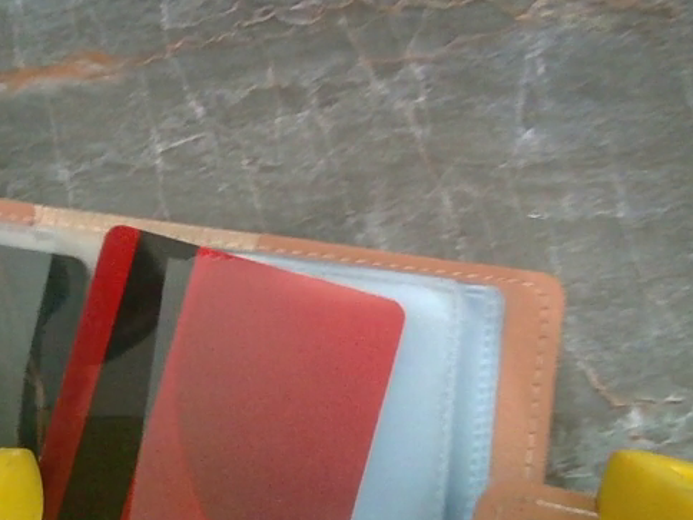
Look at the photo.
**Question:** Has the red card at pixel <258, 444> got more than 6 centimetres of space between it and the camera?
(a) Yes (b) No
**Answer:** a

**Question:** The red card at pixel <258, 444> and point <529, 151>: distance?
(a) 4.1 centimetres (b) 7.5 centimetres
**Answer:** b

**Question:** Find the distance between point <529, 151> and the camera.
(a) 11.2 centimetres (b) 21.3 centimetres
**Answer:** a

**Question:** Estimate the real-world distance between point <109, 13> and point <178, 351>.
(a) 4.5 centimetres (b) 10.2 centimetres (c) 15.3 centimetres (d) 6.8 centimetres
**Answer:** d

**Question:** What's the straight distance from point <116, 138> over to point <79, 354>?
(a) 4.2 centimetres (b) 6.5 centimetres
**Answer:** a

